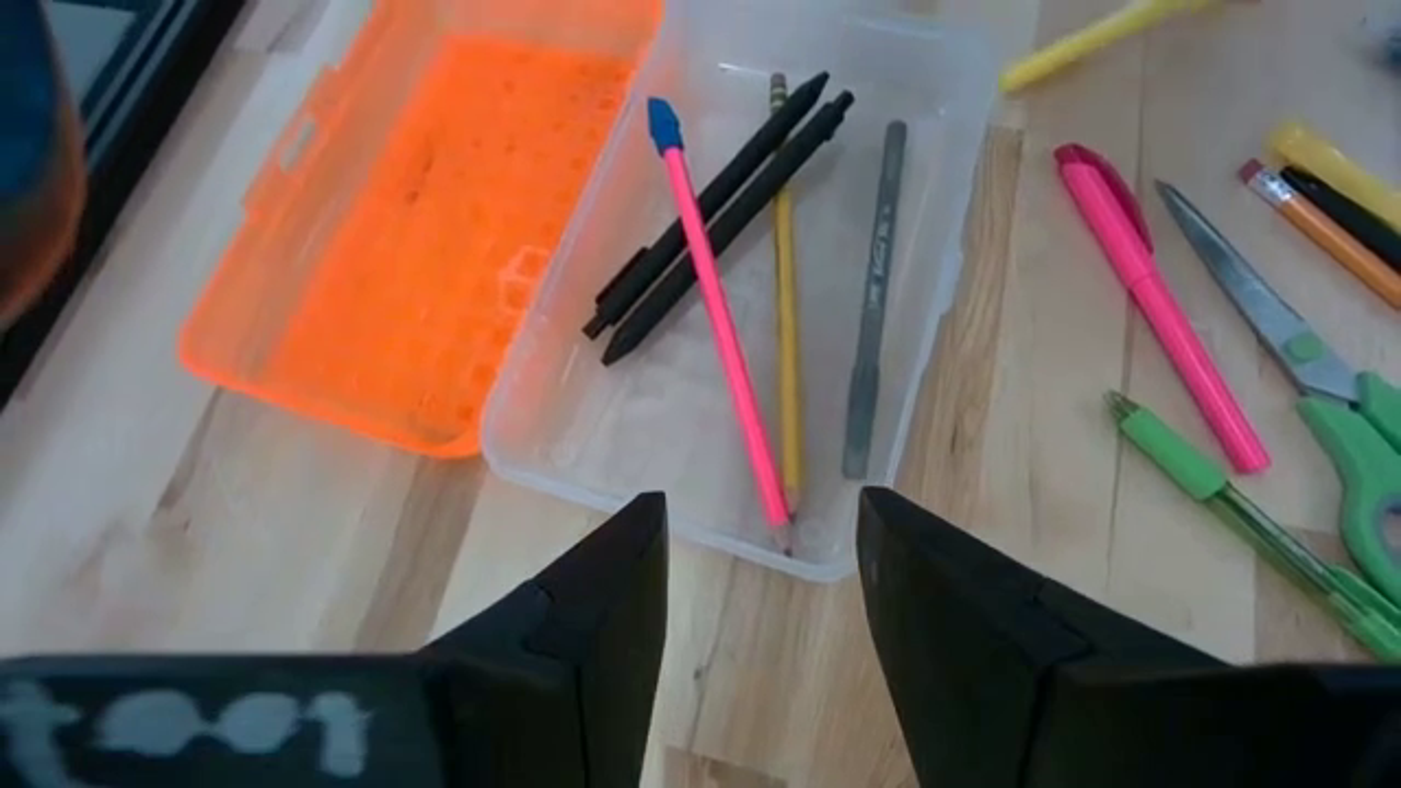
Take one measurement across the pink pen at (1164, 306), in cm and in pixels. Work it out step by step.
Physical size ≈ 13.6 cm
Endpoints: (1073, 145), (1258, 470)
Apparent size = √((1258 − 1073)² + (470 − 145)²) = 374 px
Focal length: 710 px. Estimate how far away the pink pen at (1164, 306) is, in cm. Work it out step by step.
Depth = focal length × physical size / apparent size = 710 × 13.6 / 374 = 25.8 cm
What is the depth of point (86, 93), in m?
0.346
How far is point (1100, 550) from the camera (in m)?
0.232
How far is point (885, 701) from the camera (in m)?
0.225
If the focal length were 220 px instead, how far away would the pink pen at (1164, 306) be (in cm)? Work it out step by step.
Depth = focal length × physical size / apparent size = 220 × 13.6 / 374 = 8.0 cm
